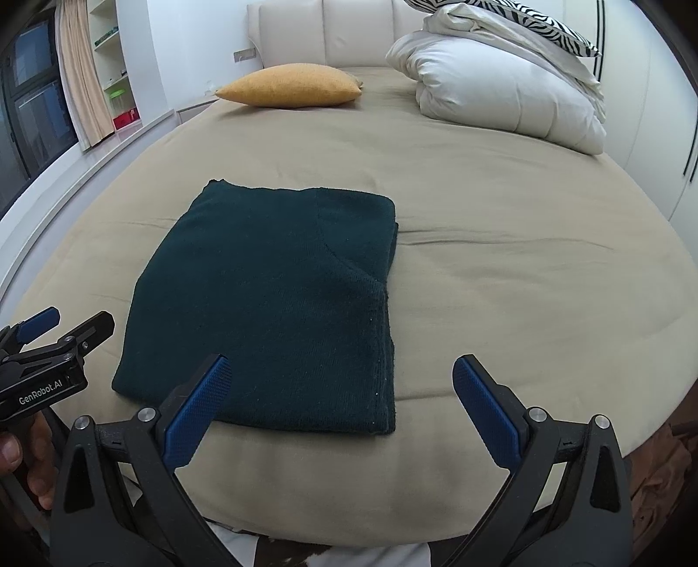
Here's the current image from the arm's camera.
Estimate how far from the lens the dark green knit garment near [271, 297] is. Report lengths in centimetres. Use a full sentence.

From the lens, the dark green knit garment near [271, 297] is about 19.8 cm away.

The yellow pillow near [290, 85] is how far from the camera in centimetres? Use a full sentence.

As far as I can tell, the yellow pillow near [290, 85] is 54.4 cm from the camera.

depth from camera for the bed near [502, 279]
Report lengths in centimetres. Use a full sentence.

The photo places the bed near [502, 279] at a depth of 22.5 cm.

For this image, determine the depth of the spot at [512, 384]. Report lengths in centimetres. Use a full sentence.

From where the picture was taken, the spot at [512, 384] is about 16.3 cm away.

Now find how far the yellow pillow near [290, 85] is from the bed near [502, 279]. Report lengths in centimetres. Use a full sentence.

The estimated distance from the yellow pillow near [290, 85] to the bed near [502, 279] is 66.0 cm.

